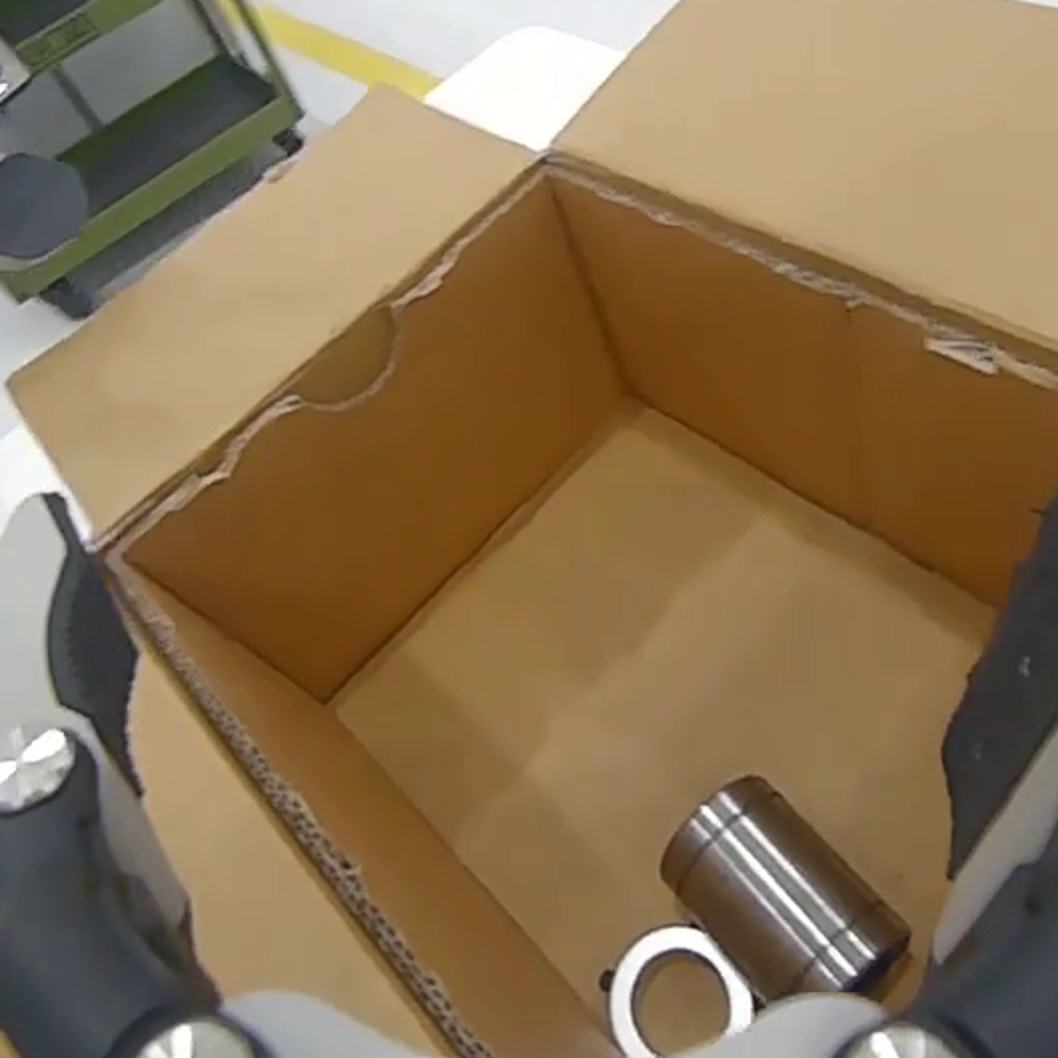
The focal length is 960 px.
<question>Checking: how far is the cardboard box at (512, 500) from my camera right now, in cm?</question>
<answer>That's 47 centimetres.</answer>
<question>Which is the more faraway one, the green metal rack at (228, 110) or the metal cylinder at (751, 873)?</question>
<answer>The green metal rack is the farther one.</answer>
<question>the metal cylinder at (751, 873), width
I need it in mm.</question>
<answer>Something like 46 millimetres.</answer>
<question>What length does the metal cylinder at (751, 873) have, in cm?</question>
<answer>Somewhere around 7 centimetres.</answer>
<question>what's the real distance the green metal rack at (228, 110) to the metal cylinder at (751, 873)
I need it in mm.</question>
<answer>Approximately 1911 millimetres.</answer>
